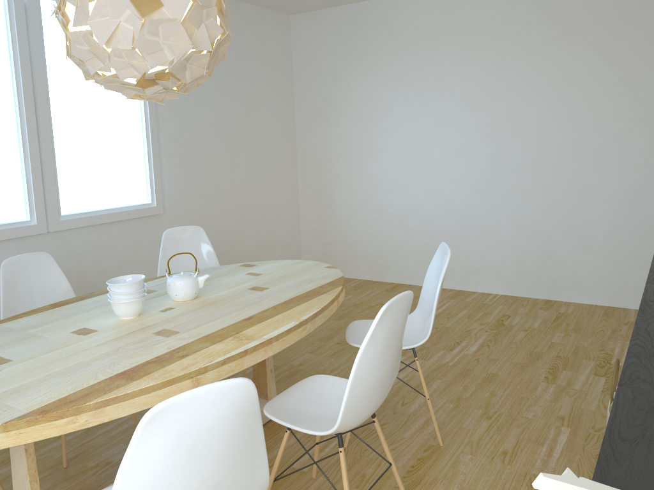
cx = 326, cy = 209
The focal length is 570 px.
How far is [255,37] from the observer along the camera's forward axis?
210 inches

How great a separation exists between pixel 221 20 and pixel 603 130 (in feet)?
11.2

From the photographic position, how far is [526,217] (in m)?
4.78

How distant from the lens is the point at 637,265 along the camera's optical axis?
14.4 ft

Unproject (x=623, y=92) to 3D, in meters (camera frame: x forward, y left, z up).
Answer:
(4.28, -2.24, 0.89)

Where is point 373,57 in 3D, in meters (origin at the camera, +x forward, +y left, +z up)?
(5.36, -0.44, 1.44)

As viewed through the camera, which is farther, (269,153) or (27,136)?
(269,153)

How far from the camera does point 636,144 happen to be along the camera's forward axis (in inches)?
169

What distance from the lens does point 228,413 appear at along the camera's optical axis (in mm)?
1247

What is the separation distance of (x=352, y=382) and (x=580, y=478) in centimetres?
137

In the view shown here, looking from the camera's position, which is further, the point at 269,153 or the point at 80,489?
the point at 269,153

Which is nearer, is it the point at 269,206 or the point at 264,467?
the point at 264,467

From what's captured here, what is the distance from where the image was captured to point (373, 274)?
5655 mm

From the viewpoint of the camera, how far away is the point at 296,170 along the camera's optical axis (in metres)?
5.97

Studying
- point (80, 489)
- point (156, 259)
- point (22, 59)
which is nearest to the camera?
point (80, 489)

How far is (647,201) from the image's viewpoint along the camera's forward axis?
4289 mm

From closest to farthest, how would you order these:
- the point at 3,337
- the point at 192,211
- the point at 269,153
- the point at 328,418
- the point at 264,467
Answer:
the point at 264,467 < the point at 328,418 < the point at 3,337 < the point at 192,211 < the point at 269,153

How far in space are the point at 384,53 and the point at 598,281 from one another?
2.72m

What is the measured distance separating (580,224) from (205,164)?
3.13 meters

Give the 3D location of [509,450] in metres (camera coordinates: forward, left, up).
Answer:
(2.53, -0.82, -1.08)

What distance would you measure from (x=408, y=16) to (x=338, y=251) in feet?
7.81

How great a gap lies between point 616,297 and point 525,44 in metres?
2.16

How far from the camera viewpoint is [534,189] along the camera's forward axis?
15.5 feet
